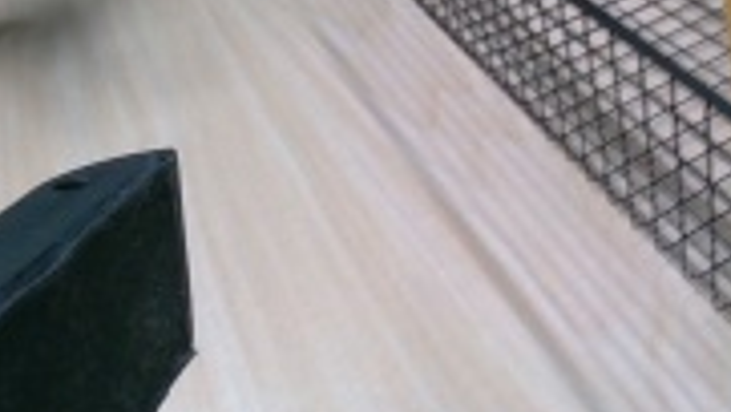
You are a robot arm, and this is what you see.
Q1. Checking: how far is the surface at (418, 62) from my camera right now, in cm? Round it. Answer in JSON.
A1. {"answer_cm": 36}

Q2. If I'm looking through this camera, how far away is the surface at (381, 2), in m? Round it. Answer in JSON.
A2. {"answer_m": 0.40}

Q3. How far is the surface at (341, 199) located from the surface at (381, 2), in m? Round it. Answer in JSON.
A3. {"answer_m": 0.13}

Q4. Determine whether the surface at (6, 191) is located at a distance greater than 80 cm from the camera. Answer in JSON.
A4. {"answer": false}

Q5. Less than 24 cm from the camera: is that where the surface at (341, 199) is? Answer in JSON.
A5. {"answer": false}

